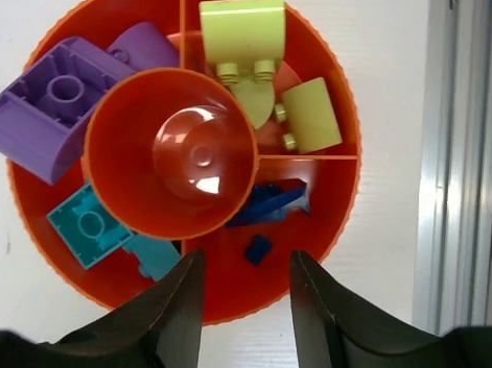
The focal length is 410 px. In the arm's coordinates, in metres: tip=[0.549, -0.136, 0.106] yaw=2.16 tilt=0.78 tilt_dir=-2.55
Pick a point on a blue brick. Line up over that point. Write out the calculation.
Blue brick: pixel (258, 248)
Going straight down, the gripper lands at: (249, 227)
Offset right in the image ≈ 0.004 m
Offset up in the image ≈ -0.011 m
Image right, in the arm's axes = (cos(yaw), sin(yaw)) = (cos(2.16), sin(2.16)) = (-0.556, 0.831)
Image up, in the arm's axes = (-sin(yaw), cos(yaw)) = (-0.831, -0.556)
Move = offset right × image right + offset up × image up = 0.004 × (-0.556, 0.831) + (-0.011) × (-0.831, -0.556) = (0.007, 0.009) m
New position = tip + move = (0.549, -0.136) + (0.007, 0.009) = (0.556, -0.127) m
Distance to move = √(0.007² + 0.009²) = 0.011 m
Lined up before moving (within 0.02 m)? 0.011 < 0.02, so yes
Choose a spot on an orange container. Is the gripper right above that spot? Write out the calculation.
Orange container: pixel (338, 198)
Going straight down, the gripper lands at: (249, 227)
Offset right in the image ≈ 0.042 m
Offset up in the image ≈ 0.018 m
Image right, in the arm's axes = (cos(yaw), sin(yaw)) = (cos(2.16), sin(2.16)) = (-0.556, 0.831)
Image up, in the arm's axes = (-sin(yaw), cos(yaw)) = (-0.831, -0.556)
Move = offset right × image right + offset up × image up = 0.042 × (-0.556, 0.831) + 0.018 × (-0.831, -0.556) = (-0.038, 0.025) m
New position = tip + move = (0.549, -0.136) + (-0.038, 0.025) = (0.511, -0.111) m
Distance to move = √((-0.038)² + 0.025²) = 0.045 m
Lined up (within 0.02 m)? 0.045 ≥ 0.02, so no
